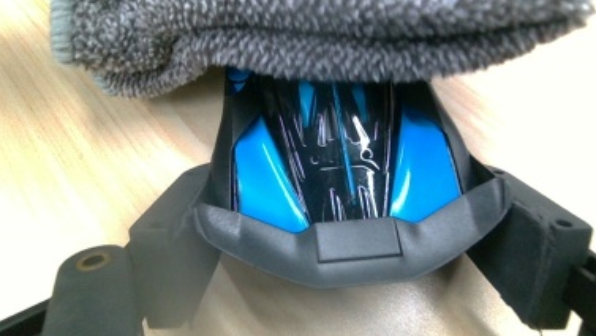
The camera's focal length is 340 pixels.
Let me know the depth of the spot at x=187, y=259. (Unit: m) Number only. 0.068
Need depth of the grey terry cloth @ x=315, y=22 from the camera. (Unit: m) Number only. 0.074
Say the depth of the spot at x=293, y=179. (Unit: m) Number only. 0.084
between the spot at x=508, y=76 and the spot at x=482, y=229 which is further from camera spot at x=508, y=76
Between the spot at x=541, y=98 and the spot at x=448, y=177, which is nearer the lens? spot at x=448, y=177
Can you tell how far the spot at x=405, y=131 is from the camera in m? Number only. 0.088
